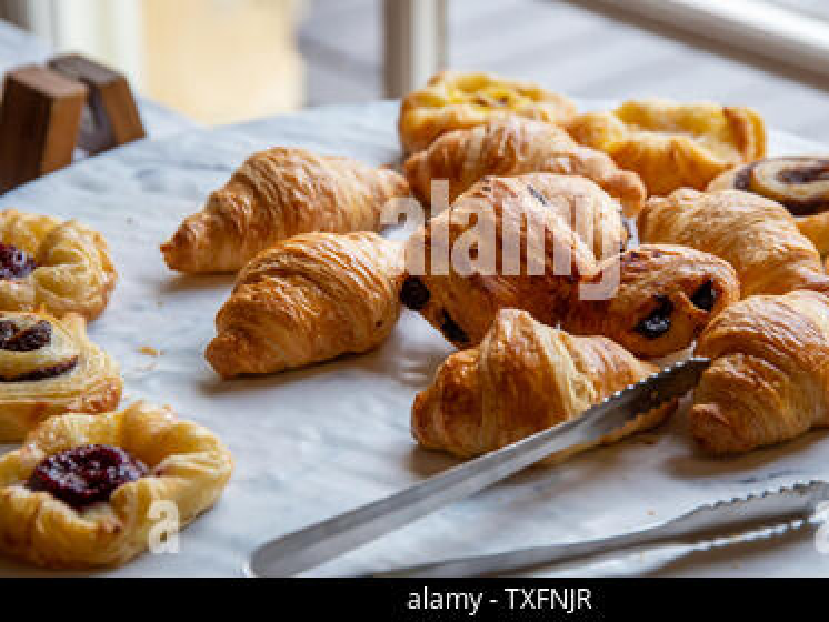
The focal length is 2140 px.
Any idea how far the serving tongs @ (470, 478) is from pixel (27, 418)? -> Approx. 16.4cm.
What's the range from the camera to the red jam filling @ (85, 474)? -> Approx. 72.7cm.
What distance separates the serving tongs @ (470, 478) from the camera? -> Approx. 72.4cm.
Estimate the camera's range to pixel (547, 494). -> Approx. 75.3cm.
